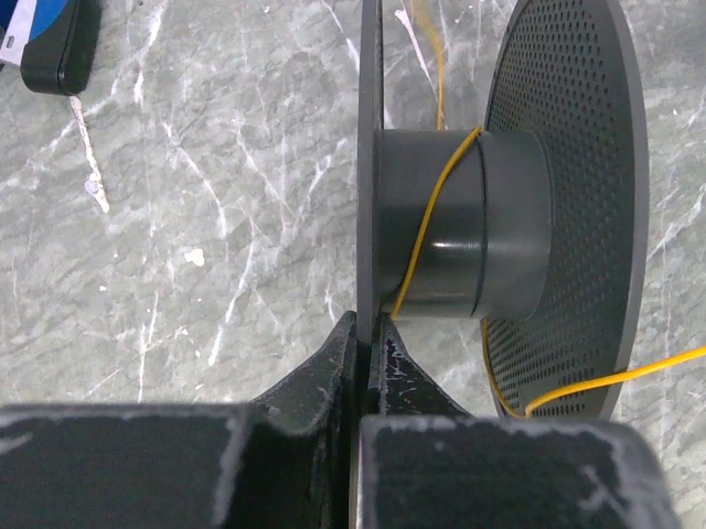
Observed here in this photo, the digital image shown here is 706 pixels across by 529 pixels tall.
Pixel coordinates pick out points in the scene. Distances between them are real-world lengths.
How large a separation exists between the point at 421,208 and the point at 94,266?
24.8 centimetres

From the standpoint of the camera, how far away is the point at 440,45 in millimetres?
308

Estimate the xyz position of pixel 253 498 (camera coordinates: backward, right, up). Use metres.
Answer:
(-0.037, -0.008, -0.018)

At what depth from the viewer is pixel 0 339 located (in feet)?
1.06

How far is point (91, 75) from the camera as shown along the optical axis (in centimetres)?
32.4

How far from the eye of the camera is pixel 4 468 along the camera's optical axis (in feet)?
0.11

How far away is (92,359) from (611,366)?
1.019 ft

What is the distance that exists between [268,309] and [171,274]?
0.07m

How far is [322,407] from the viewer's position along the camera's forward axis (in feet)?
0.26

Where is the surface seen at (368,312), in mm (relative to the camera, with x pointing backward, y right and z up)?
(-114, 4, -11)

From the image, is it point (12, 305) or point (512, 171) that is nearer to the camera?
point (512, 171)

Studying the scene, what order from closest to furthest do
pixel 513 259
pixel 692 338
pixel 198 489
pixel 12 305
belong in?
pixel 198 489 → pixel 513 259 → pixel 692 338 → pixel 12 305

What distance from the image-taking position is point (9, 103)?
32.8 centimetres

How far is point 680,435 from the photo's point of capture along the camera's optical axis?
28.9cm

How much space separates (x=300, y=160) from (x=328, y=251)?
6.2 centimetres

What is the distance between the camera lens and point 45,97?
1.069 ft

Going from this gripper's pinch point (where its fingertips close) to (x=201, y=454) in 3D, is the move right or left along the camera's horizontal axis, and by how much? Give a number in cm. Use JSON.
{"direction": "left", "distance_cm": 1.7}

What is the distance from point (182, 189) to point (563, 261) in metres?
0.25

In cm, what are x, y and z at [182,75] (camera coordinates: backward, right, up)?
(-32.0, -11.0, 12.4)

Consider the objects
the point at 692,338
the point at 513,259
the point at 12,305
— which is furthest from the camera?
the point at 12,305

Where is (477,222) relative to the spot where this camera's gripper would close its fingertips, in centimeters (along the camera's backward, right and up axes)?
(-1.2, 3.7, 3.3)

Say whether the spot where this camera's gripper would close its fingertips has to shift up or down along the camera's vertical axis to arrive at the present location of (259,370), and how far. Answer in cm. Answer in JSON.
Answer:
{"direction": "down", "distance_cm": 5.0}

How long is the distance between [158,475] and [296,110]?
0.30 metres

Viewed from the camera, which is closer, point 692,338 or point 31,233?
point 692,338

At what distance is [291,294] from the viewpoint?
31.0cm

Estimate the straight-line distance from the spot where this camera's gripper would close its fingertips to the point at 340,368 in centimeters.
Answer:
5.2
